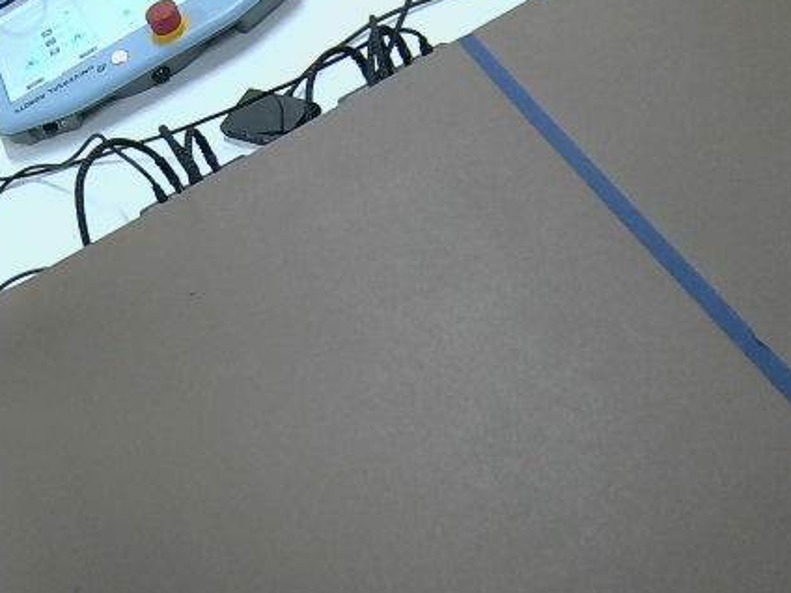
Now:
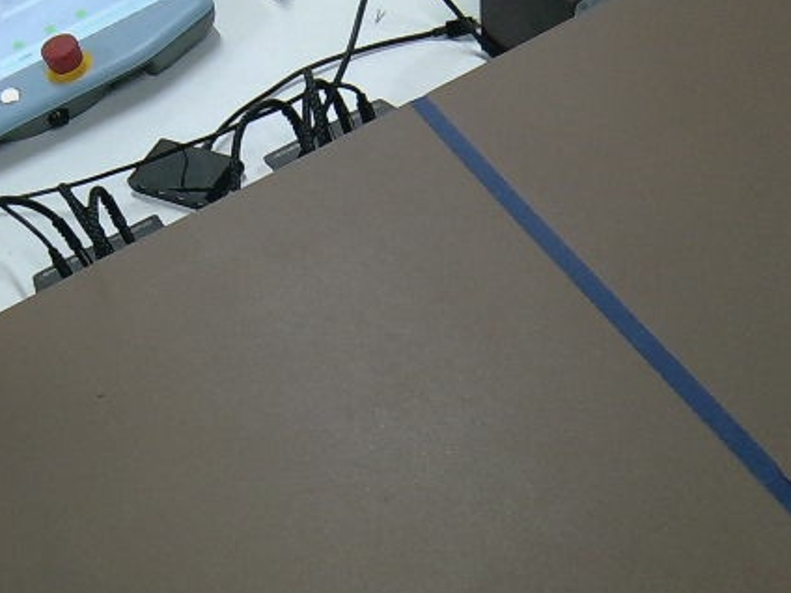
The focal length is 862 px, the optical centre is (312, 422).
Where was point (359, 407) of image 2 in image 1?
[401, 295]
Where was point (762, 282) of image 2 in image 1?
[755, 179]
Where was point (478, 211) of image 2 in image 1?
[511, 130]
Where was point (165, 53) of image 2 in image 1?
[252, 12]
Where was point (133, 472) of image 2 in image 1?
[217, 352]
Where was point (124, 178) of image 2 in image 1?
[217, 124]
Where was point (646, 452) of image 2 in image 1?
[639, 322]
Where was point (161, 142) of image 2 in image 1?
[249, 91]
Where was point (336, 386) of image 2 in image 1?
[383, 280]
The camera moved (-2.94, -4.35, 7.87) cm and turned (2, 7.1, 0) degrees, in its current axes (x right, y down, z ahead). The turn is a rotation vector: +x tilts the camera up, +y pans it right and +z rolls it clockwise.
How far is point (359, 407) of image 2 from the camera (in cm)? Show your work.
Match in image 1: (401, 295)
Lens distortion: small
With the camera's turn undone = (401, 295) rotated by (-2, -7.1, 0) degrees = (294, 326)
Disparity in y = 326 - 407 = -81 px
Pixels from centre = 326 - 422 = -96 px
Depth = (focal length × move down - pixels from centre × move ahead) / disparity = (862 × (-4.35) - (-96) × 7.87) / (-81) = (-3749.7 - (-755.52)) / (-81) = -2994.18 / (-81) = 37.0 cm
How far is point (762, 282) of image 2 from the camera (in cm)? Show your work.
Match in image 1: (755, 179)
Lens distortion: small
With the camera's turn undone = (755, 179) rotated by (-2, -7.1, 0) degrees = (624, 223)
Disparity in x = 624 - 762 = -138 px
Pixels from centre = 624 - 312 = 312 px
Depth = (focal length × move right - pixels from centre × move ahead) / disparity = (862 × (-2.94) - 312 × 7.87) / (-138) = (-2534.28 - 2455.44) / (-138) = -4989.72 / (-138) = 36.2 cm
